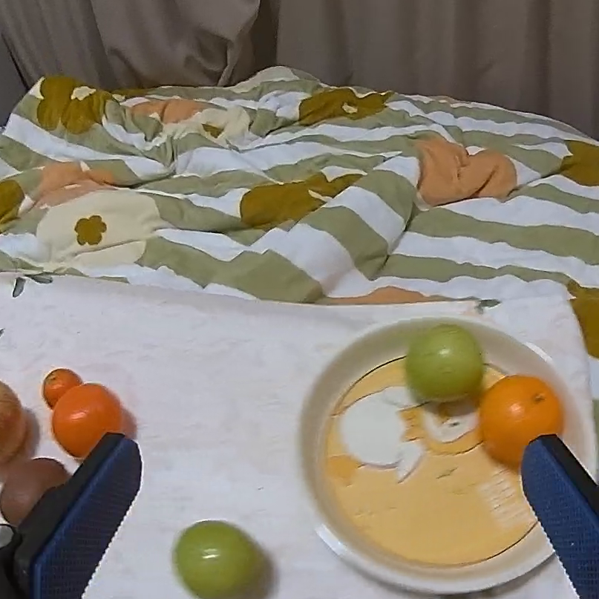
If the image were flipped only top to bottom, which side of the green fruit near [444, 361] would the small orange near [60, 378] be on, right or left? left
Suppose a straight sweep across the picture passes the green fruit near [444, 361] and then the small orange near [60, 378]. Does it end on the left or right side? left
